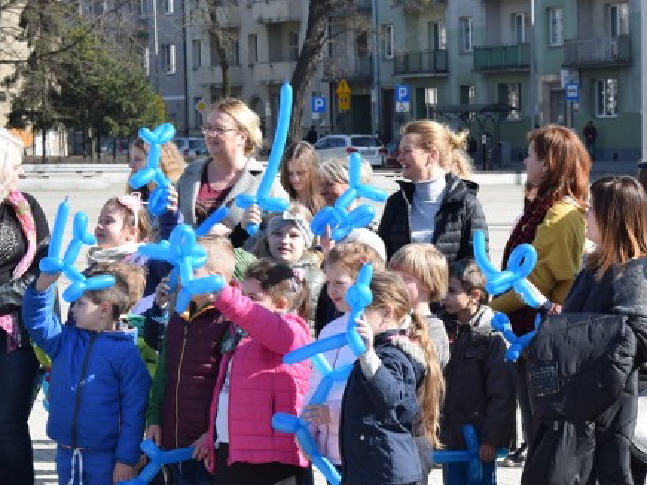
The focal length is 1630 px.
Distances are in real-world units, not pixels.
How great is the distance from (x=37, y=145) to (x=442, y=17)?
21079 millimetres

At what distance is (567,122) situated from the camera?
62.3 metres

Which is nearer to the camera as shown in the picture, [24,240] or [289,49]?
[24,240]

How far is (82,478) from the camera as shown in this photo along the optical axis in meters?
6.66

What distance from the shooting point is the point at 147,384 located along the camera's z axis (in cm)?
665

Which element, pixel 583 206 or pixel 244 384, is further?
pixel 583 206

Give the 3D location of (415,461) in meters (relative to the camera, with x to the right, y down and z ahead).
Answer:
(0.33, 0.78, 5.80)

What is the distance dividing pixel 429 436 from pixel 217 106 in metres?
2.39

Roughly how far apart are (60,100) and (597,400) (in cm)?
6087

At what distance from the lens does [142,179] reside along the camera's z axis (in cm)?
697

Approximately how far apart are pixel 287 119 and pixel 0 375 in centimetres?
187

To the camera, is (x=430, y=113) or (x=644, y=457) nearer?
(x=644, y=457)

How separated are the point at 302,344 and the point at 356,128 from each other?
69.3 m

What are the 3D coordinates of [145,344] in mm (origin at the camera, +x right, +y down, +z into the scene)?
(-806, 462, 7451)

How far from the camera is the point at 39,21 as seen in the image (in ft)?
134

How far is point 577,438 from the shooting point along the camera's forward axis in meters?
5.90

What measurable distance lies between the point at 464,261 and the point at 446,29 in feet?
208

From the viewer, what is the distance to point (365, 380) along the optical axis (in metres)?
5.70

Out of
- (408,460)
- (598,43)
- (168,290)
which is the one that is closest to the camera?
(408,460)

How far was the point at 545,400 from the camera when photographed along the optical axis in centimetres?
589

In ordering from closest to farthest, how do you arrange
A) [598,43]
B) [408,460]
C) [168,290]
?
[408,460] < [168,290] < [598,43]

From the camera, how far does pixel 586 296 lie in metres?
6.00

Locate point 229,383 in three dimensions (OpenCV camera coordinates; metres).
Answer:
(-0.35, 0.53, 6.15)
